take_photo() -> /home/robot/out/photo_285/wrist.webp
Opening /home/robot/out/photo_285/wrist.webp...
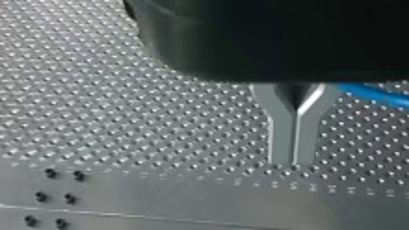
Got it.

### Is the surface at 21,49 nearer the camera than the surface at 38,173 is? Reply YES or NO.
NO.

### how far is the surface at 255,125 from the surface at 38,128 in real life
Close to 24.7 cm.

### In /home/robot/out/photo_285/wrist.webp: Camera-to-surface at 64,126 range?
Approximately 66.0 cm.

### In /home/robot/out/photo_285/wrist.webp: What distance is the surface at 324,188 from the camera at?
Depth: 57.9 cm.

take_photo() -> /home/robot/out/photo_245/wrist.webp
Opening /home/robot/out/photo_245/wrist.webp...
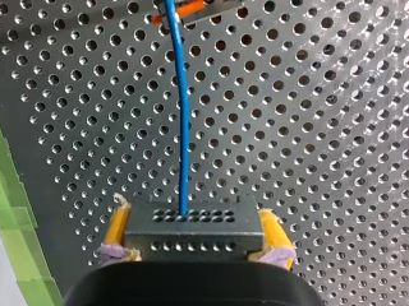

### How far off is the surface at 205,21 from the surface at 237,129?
About 9.2 cm, straight-line.

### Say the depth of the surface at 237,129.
Approximately 33.1 cm.

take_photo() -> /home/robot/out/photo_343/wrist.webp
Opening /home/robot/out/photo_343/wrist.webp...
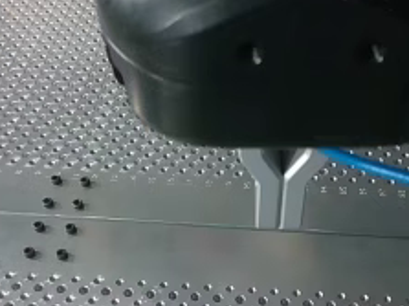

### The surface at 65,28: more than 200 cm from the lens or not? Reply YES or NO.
NO.

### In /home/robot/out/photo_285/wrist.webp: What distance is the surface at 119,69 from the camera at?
Looks like 72.7 cm.

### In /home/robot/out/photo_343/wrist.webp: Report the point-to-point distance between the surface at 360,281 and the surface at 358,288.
About 0.9 cm.

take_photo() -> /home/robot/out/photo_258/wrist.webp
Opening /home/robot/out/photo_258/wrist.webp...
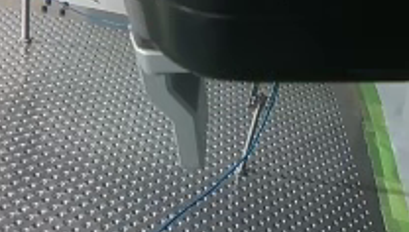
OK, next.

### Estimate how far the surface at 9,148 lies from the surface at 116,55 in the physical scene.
It comes to 28.6 cm.

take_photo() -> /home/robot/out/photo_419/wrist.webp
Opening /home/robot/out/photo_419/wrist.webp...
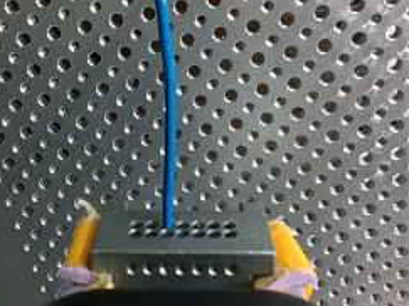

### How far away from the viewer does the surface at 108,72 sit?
32.1 cm from the camera.

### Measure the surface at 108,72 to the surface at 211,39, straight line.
~6.8 cm

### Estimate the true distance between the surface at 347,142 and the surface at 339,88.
Looks like 3.8 cm.

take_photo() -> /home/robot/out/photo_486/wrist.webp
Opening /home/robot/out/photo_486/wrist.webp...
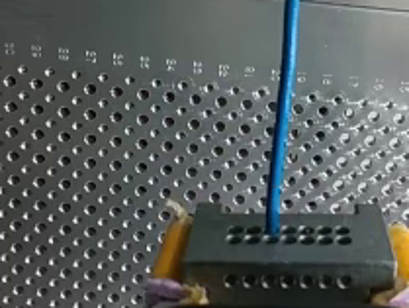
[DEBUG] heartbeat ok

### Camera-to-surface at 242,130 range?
I'd estimate 46.6 cm.

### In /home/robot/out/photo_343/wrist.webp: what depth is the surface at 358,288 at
Depth: 48.7 cm.

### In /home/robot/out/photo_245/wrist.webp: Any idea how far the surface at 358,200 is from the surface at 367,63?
It comes to 12.8 cm.

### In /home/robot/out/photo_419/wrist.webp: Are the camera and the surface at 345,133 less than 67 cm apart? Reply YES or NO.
YES.

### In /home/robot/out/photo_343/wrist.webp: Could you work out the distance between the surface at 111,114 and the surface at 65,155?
Approximately 7.6 cm.

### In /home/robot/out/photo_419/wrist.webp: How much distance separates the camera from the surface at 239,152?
Close to 34.7 cm.

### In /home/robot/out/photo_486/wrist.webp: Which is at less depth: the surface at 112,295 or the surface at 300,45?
Pretty sure it's the surface at 300,45.

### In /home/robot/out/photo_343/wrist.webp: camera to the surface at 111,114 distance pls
Roughly 65.7 cm.

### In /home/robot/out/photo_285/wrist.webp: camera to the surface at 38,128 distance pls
The camera is 65.9 cm from the surface at 38,128.

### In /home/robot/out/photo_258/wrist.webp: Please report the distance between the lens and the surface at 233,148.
Roughly 84.0 cm.

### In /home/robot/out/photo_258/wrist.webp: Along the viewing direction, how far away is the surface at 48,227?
The camera is 66.2 cm from the surface at 48,227.

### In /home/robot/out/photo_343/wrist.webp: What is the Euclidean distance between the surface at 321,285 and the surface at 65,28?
approx 49.9 cm

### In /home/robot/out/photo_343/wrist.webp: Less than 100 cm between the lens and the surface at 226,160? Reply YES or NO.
YES.

